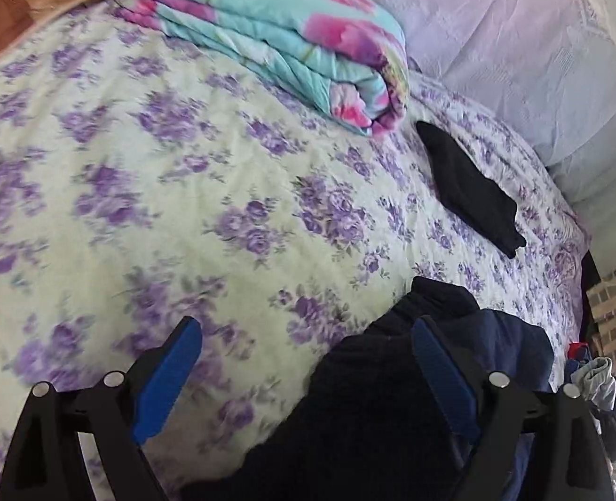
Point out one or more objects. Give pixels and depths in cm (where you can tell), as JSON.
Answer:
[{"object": "floral bedspread", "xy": [122, 168], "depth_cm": 15.8}, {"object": "pants", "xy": [357, 427]}, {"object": "folded quilt", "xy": [287, 36], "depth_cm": 26.6}]

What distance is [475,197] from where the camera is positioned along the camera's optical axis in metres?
0.439

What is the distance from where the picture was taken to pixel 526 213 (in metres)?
0.630

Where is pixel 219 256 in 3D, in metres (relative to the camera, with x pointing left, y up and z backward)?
(0.054, -0.004, -0.173)

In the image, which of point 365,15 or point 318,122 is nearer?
point 318,122

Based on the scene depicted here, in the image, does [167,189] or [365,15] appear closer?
[167,189]

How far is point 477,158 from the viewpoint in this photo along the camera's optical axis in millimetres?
579

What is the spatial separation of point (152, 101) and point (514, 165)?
2.642ft

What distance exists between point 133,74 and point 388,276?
0.994 feet

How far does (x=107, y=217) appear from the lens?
14.0 cm

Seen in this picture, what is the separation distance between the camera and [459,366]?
0.255 ft

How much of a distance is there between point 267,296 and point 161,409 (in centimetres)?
10.8

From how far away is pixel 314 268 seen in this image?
20.6cm

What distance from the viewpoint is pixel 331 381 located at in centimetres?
15.9

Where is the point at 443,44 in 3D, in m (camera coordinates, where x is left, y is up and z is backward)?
(-0.335, 0.500, -0.517)

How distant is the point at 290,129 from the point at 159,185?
0.487 ft

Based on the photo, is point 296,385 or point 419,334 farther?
point 296,385

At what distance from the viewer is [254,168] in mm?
221
